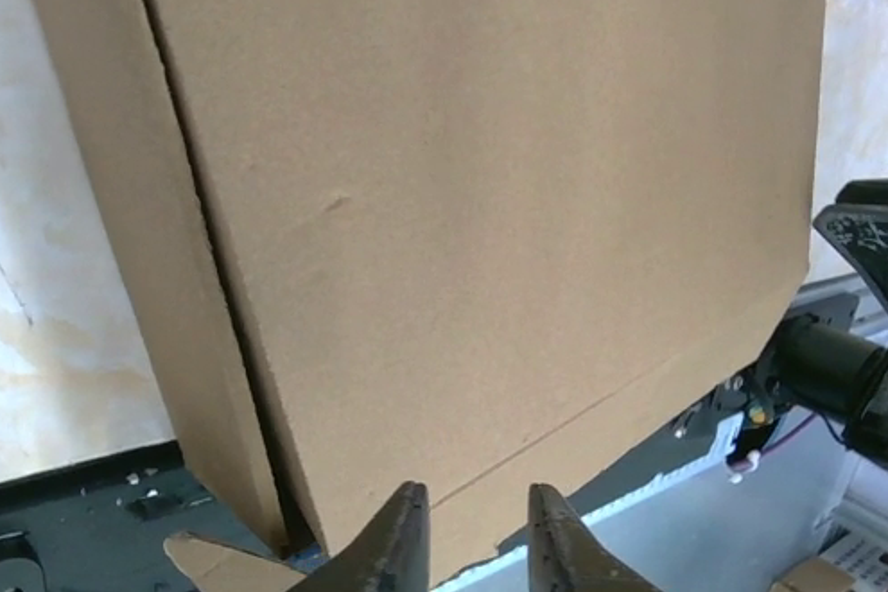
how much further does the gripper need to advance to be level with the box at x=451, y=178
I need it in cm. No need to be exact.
9

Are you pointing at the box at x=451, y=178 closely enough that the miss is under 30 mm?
yep

